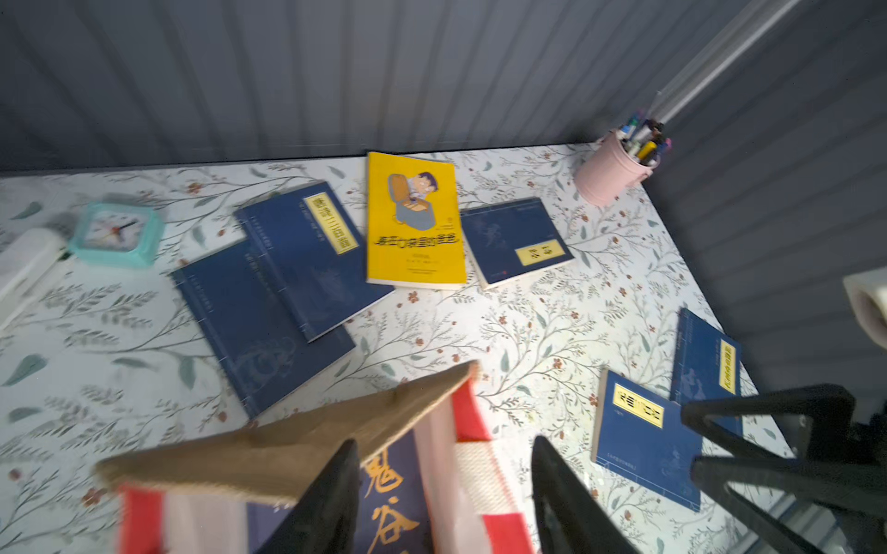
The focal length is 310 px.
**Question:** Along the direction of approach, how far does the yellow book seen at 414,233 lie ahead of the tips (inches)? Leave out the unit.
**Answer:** 15.0

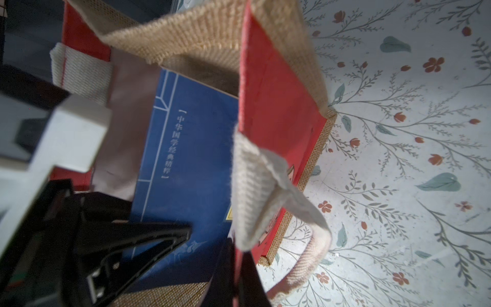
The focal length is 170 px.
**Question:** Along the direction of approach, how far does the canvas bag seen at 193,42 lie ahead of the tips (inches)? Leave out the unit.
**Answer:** 1.4

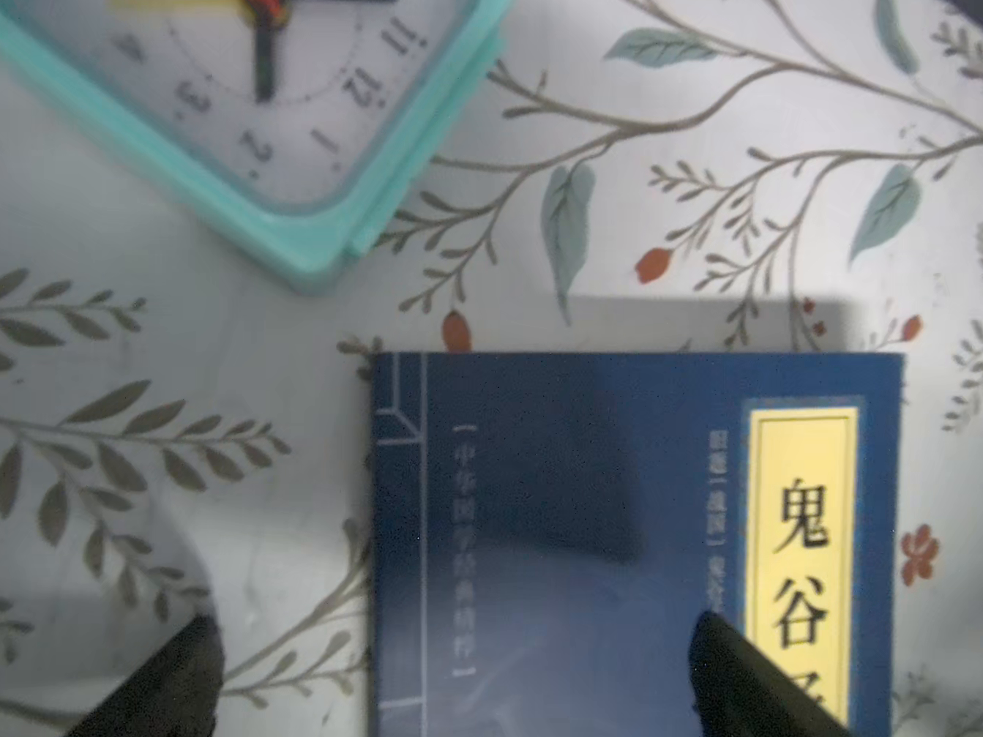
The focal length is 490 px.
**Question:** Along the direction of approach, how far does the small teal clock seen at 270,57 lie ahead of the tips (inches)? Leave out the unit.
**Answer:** 0.8

